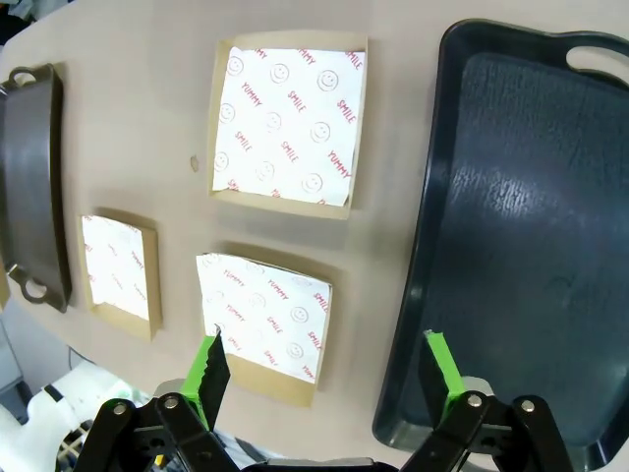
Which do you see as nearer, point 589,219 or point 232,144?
point 589,219

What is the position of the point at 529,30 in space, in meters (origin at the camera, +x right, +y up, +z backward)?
(0.150, 0.152, -0.191)

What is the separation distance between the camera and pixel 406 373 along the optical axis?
312 millimetres

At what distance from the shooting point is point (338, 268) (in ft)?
1.030

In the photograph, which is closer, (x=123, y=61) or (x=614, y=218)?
(x=614, y=218)

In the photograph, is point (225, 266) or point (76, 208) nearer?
point (225, 266)

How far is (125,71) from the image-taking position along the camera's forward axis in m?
0.334

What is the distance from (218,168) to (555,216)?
0.292 metres

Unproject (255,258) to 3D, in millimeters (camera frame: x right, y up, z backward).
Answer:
(-61, -14, -337)

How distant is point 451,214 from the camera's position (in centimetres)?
26.7

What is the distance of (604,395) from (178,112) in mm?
519

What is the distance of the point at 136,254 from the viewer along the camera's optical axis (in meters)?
0.373

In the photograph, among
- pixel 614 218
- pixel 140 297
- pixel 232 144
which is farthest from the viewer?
pixel 140 297

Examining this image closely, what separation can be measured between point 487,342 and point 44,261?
0.659 meters

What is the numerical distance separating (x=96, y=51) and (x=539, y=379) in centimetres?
61.5

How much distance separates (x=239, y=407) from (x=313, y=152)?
1.032 ft

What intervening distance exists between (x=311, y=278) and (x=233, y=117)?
0.522 feet

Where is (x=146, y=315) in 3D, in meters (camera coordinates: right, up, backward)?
(-0.217, -0.090, -0.408)

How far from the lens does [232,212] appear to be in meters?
0.333

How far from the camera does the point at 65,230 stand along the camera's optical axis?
1.457 feet

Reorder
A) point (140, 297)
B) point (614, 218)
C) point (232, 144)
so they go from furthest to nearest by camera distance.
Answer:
point (140, 297)
point (232, 144)
point (614, 218)

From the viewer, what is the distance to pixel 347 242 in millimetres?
305

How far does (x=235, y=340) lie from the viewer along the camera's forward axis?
0.367 metres
